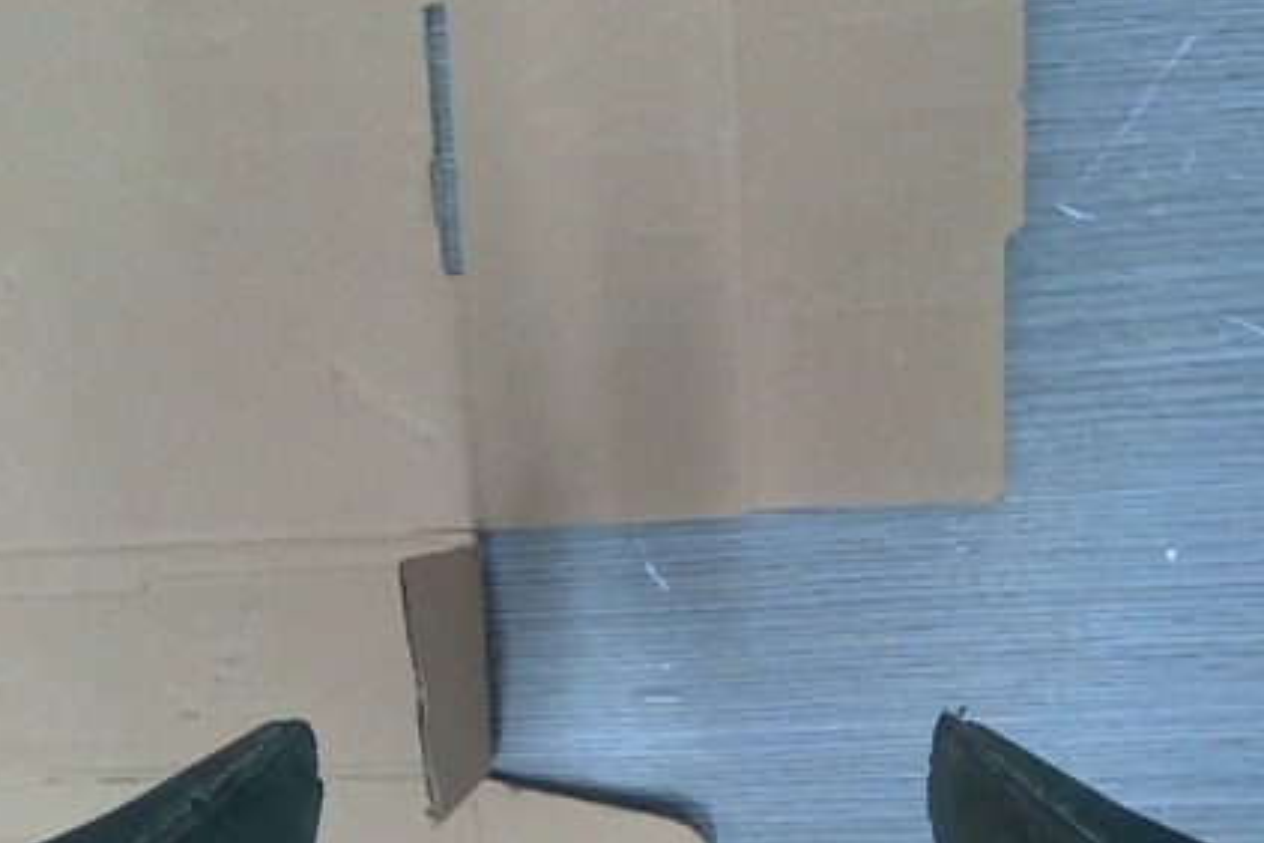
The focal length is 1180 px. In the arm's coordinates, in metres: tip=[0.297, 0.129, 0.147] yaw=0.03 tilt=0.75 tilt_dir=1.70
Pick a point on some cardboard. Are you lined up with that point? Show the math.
Cardboard: at (97, 378)
Where the gripper would land if it went straight down: (673, 602)
Error right in the picture: about -0.140 m
Error up in the picture: about 0.053 m
Picture right, in the arm's axes = (cos(yaw), sin(yaw)) = (cos(0.03), sin(0.03)) = (1.000, 0.030)
Picture up, in the arm's axes = (-sin(yaw), cos(yaw)) = (-0.030, 1.000)
Move = error right * picture right + error up * picture up = -0.140 * (1.000, 0.030) + 0.053 * (-0.030, 1.000) = (-0.142, 0.049) m
Target = tip + move = (0.297, 0.129) + (-0.142, 0.049) = (0.155, 0.178) m
Distance to move = sqrt((-0.142)^2 + 0.049^2) = 0.150 m
Lined up (within 0.02 m)? 0.150 >= 0.02, so no
